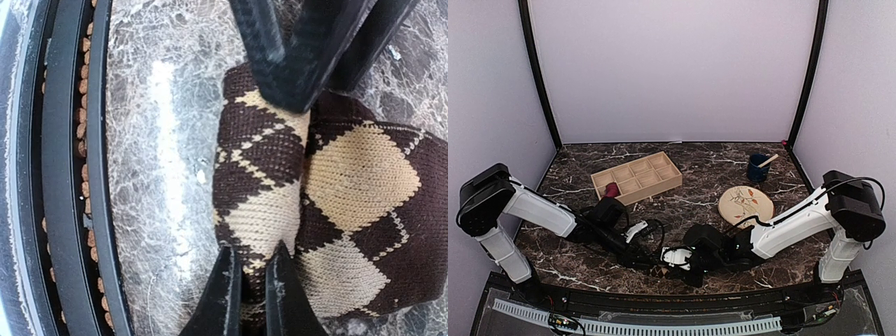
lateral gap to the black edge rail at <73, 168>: Left: 8cm.
